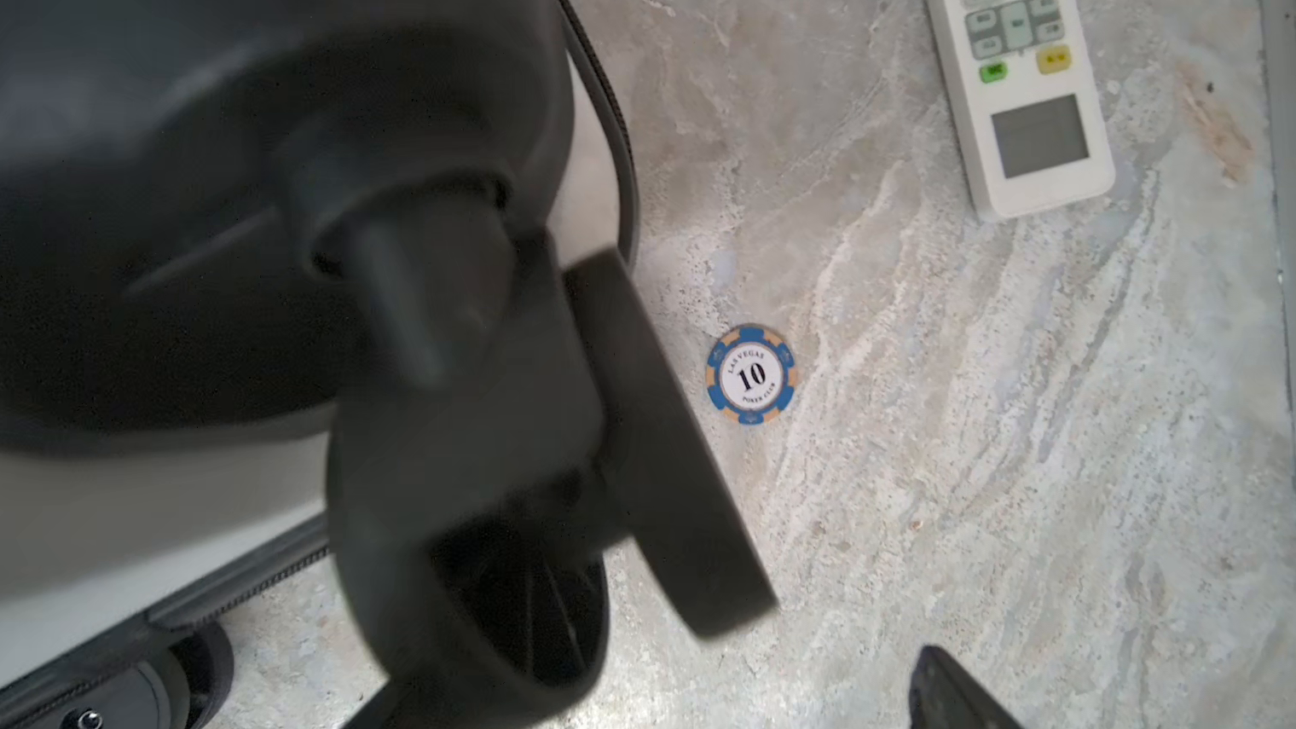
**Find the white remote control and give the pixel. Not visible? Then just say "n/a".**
x=1012, y=43

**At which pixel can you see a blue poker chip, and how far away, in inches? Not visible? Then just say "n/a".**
x=753, y=373, 10.1 inches

